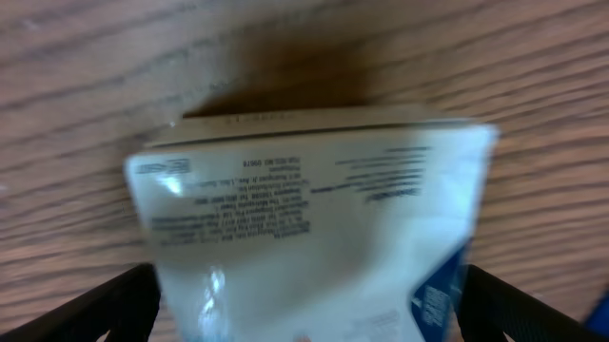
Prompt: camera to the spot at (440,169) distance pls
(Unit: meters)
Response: Its depth is about 0.072 m.

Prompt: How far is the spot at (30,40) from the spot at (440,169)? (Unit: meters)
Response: My estimate is 0.115 m.

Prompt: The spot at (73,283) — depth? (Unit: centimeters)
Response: Approximately 11.8 cm.

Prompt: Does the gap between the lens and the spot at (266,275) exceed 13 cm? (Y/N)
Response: N.

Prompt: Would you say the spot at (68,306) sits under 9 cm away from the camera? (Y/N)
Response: Y.

